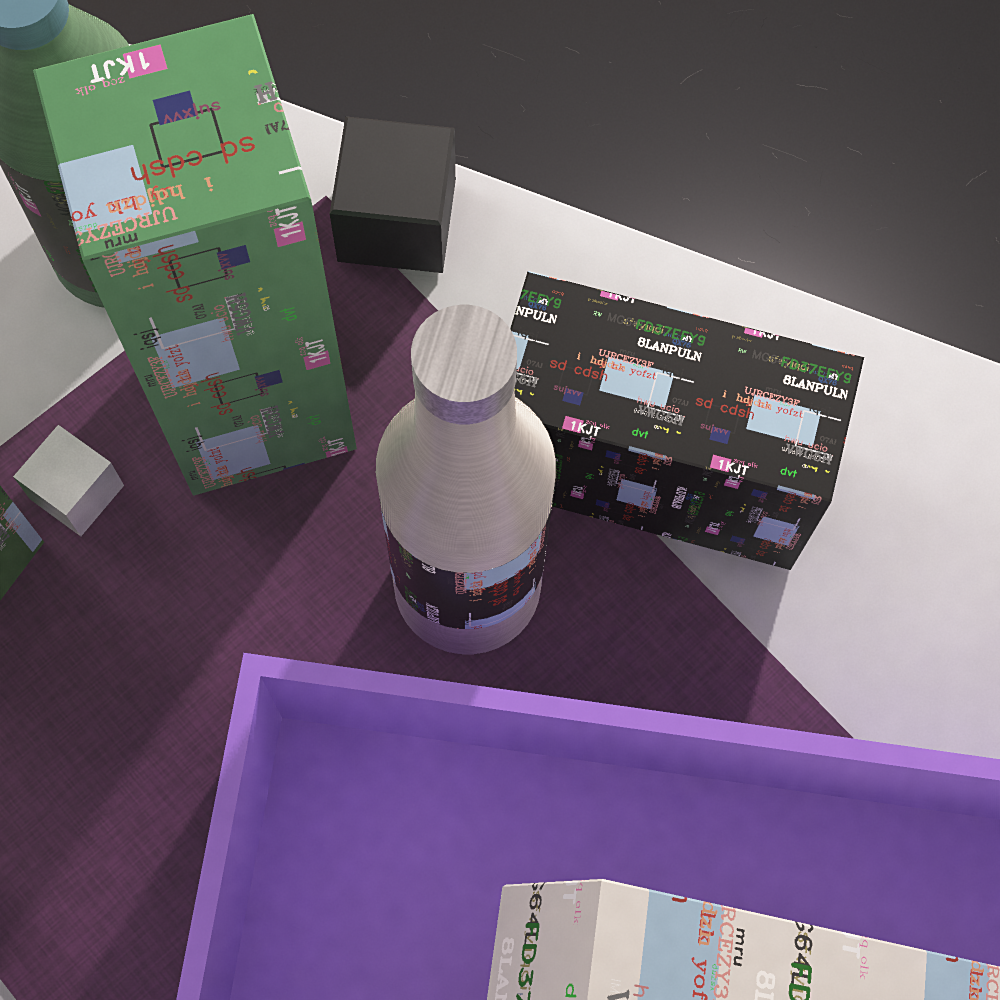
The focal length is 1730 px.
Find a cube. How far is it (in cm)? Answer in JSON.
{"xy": [69, 480], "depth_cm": 68.8}
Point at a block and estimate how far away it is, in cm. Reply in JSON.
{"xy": [393, 194], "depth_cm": 71.1}
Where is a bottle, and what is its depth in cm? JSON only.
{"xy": [466, 487], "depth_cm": 53.9}
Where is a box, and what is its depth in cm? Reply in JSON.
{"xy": [683, 418], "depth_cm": 63.6}
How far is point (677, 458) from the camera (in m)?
0.63
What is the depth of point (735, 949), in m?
0.55
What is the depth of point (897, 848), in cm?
67.0
